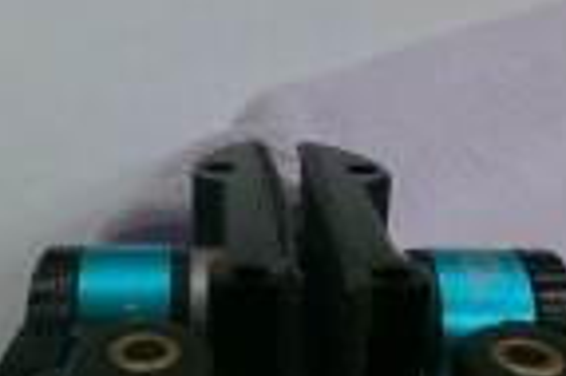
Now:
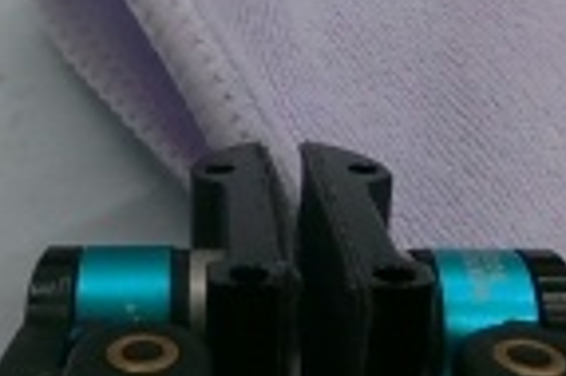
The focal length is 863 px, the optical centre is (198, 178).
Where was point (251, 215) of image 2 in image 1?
on the gripper
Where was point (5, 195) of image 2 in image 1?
out of view
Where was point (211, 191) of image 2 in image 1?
on the gripper
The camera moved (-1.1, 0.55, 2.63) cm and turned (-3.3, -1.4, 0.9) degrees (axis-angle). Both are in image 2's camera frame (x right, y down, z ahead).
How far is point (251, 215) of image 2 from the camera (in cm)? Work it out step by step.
In image 1: it moves with the camera, so can't triangulate
Depth by eye ≈ 8.3 cm
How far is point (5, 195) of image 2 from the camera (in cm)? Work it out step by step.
In image 1: out of view, so can't triangulate
Depth by eye ≈ 11.6 cm
